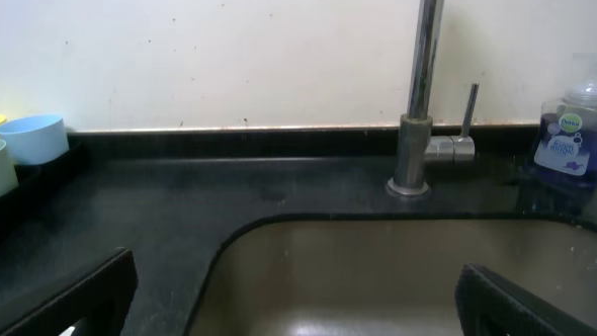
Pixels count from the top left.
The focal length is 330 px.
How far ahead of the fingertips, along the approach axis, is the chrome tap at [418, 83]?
around 0.287 metres
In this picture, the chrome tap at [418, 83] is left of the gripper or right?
right
